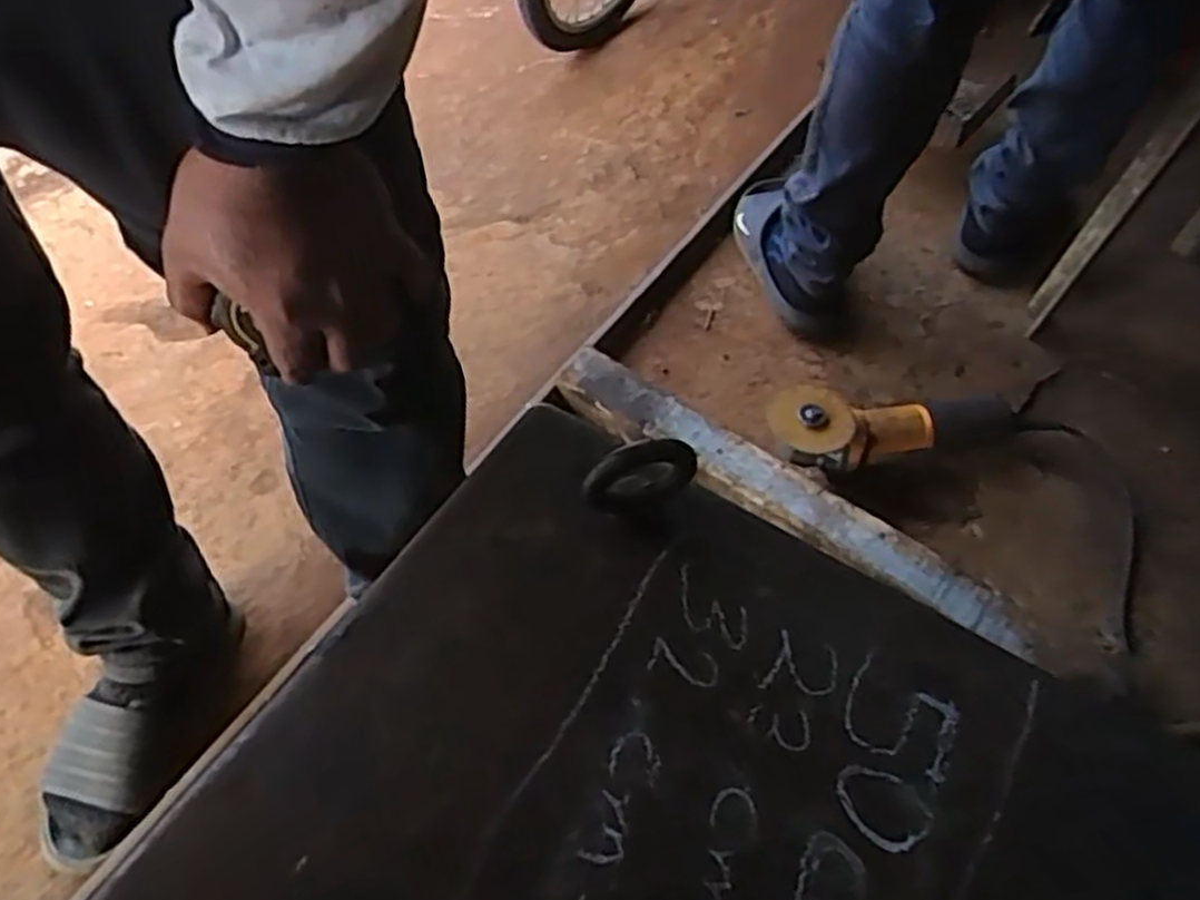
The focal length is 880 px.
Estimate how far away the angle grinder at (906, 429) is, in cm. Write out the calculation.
Edge pixels: (765, 412), (1018, 426)
True span ≈ 28.7 cm
Span in the image = √((1018 - 765)² + (426 - 412)²) = 253 px
Depth = focal length × true span / span in the image = 880 × 28.7 / 253 = 99.8 cm
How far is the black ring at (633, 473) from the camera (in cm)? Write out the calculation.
Edge pixels: (600, 511), (683, 441)
True span ≈ 3.7 cm
Span in the image = √((683 - 600)² + (511 - 441)²) = 109 px
Depth = focal length × true span / span in the image = 880 × 3.7 / 109 = 29.9 cm
